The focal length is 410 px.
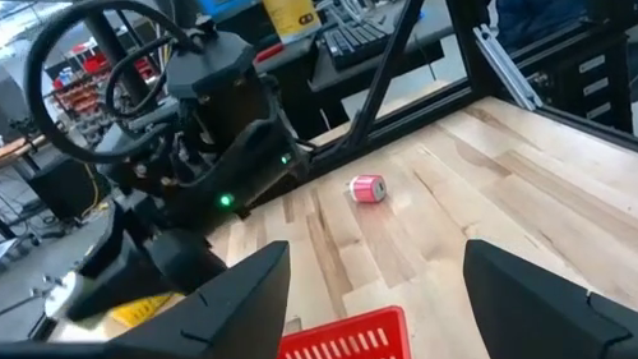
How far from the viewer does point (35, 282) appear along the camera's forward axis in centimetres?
332.4

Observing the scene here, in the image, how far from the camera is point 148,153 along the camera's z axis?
0.952 ft

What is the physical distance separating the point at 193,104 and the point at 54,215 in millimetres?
4323

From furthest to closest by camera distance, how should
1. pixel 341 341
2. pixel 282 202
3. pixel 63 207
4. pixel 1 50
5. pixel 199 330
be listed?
pixel 1 50 > pixel 63 207 > pixel 282 202 > pixel 341 341 > pixel 199 330

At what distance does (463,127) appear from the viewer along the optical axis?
0.571 meters

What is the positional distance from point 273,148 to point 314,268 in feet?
0.544

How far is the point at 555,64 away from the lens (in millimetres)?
610

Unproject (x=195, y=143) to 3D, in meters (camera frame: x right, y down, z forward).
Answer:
(-0.092, -0.027, 0.316)

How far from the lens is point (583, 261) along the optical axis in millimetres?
300

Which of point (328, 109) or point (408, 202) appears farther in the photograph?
point (328, 109)

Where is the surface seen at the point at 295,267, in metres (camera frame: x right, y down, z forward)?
(-0.026, 0.098, 0.459)

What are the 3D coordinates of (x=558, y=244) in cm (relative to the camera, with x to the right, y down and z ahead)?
(19.5, 5.3, 32.4)

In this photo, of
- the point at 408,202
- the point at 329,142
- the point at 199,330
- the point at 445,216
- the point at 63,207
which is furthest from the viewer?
the point at 63,207

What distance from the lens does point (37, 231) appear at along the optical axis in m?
3.905

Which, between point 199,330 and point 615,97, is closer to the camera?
point 199,330

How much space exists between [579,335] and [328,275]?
1.219 feet

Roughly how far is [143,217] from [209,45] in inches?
5.17

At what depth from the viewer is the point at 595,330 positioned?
58mm

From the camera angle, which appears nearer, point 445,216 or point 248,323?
point 248,323

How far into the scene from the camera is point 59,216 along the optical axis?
3880 millimetres

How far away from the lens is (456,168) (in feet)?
1.606

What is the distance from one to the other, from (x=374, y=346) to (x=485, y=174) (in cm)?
25.9

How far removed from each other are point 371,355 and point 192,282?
130 millimetres
